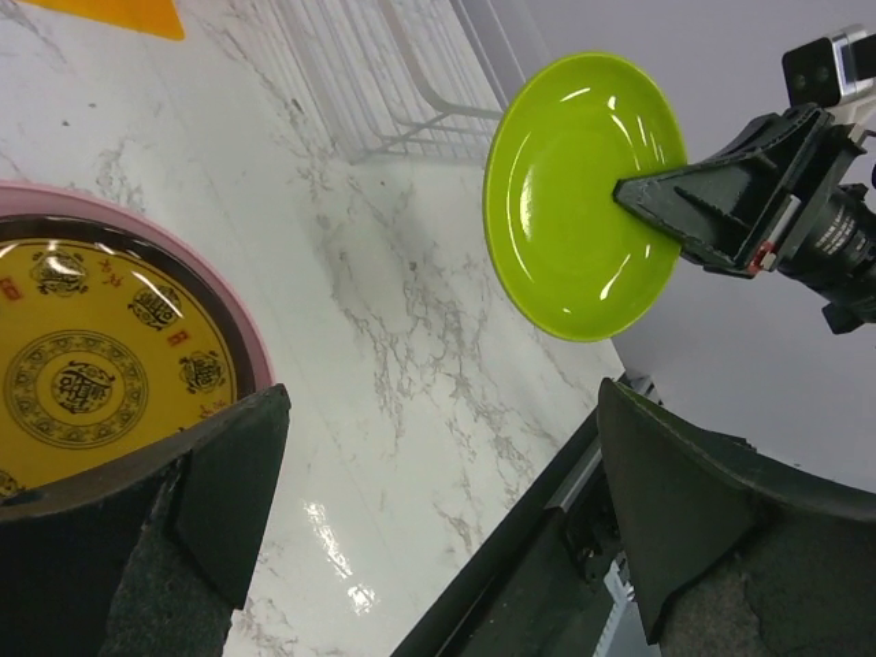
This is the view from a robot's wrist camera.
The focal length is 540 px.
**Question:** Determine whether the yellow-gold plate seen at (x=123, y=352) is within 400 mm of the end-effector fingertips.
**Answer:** yes

